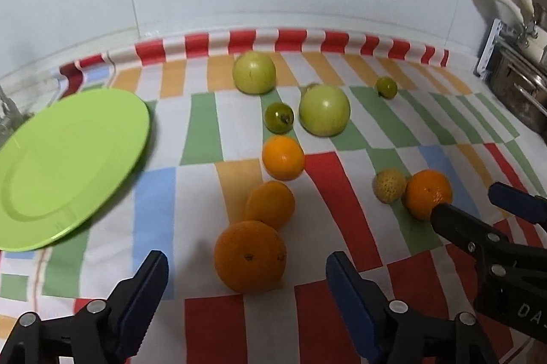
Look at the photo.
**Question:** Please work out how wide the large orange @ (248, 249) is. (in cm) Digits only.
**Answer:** 3.9

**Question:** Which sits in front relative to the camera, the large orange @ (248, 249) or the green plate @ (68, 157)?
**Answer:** large orange

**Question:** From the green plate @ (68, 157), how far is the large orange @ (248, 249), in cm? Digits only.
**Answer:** 21.5

